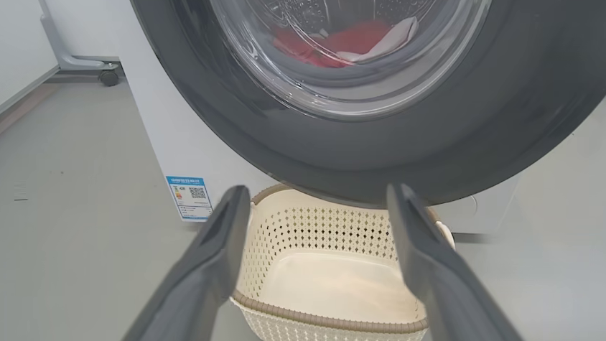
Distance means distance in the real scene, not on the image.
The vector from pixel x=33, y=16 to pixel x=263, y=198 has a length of 0.957 meters.
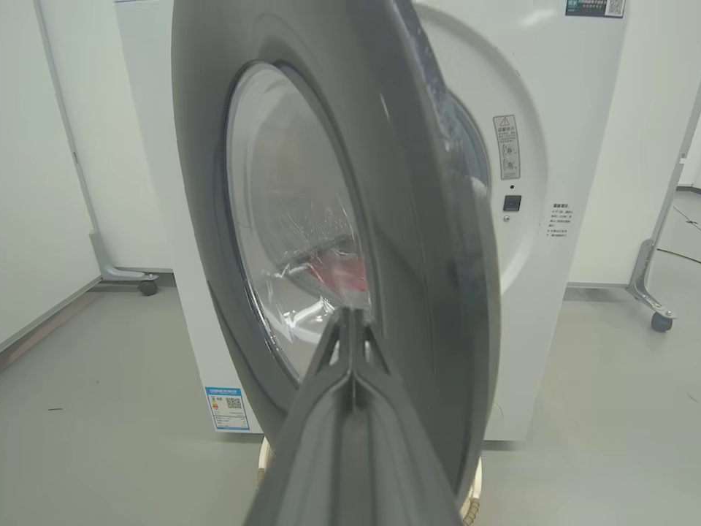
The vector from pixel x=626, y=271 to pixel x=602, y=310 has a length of 0.141 meters.
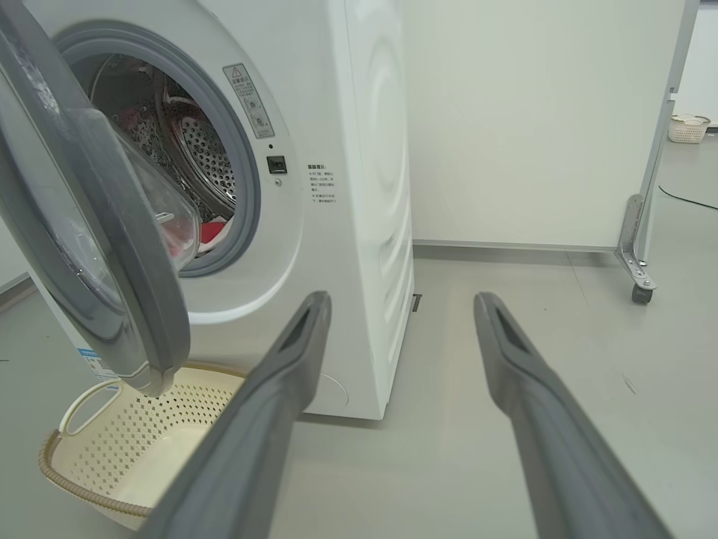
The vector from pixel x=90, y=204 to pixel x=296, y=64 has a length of 0.231 meters.
